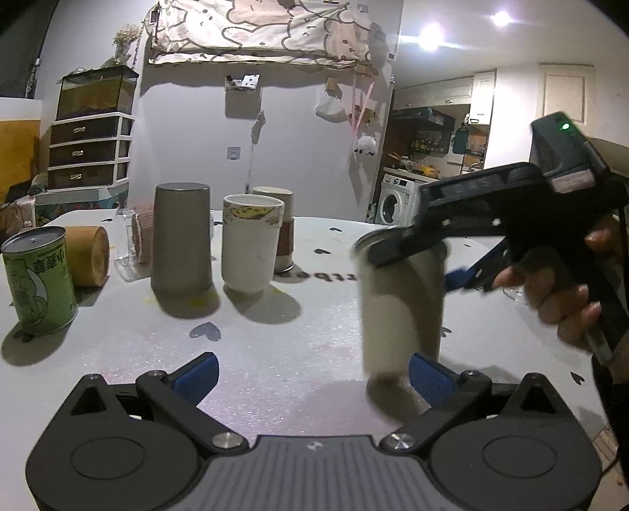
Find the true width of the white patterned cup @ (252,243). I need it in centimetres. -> 5.9 centimetres.
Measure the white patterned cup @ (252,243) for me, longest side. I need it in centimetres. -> 11.3 centimetres.
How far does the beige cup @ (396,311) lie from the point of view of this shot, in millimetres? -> 183 millimetres.
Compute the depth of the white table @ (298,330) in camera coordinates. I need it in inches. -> 11.0 inches.
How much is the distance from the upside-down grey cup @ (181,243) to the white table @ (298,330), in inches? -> 5.9 inches.
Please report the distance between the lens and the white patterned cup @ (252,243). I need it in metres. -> 0.291 metres.
